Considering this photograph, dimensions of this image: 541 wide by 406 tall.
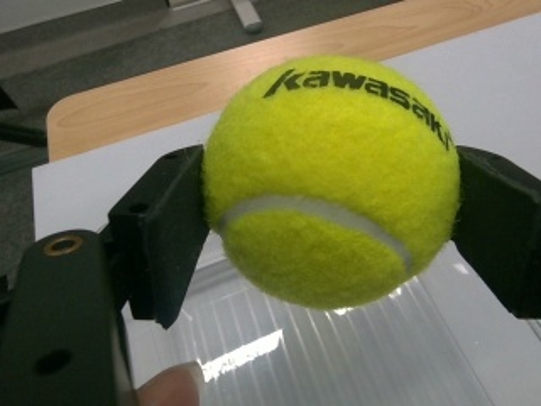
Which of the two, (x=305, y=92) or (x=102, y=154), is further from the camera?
(x=102, y=154)

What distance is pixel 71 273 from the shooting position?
7.0 cm

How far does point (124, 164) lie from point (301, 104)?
9.40 inches

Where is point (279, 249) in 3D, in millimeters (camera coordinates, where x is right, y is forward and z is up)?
(2, 90, -11)

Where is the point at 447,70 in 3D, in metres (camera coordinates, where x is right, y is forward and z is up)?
(0.155, 0.308, 0.117)

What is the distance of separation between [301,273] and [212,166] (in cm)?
3.7

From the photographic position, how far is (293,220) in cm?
8.5

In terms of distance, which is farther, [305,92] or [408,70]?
[408,70]

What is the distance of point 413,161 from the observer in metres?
0.083

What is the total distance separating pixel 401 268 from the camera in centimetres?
9.0

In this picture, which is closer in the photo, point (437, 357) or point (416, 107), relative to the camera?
point (416, 107)

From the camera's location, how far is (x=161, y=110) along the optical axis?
0.350 meters

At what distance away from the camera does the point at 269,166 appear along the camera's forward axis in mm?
85

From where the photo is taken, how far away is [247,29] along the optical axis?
4.742 feet

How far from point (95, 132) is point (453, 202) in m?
0.330

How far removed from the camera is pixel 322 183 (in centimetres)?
8.1

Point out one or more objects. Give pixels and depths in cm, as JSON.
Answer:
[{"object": "ball", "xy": [330, 180], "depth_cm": 8.1}]

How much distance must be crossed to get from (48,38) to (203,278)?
1717 mm
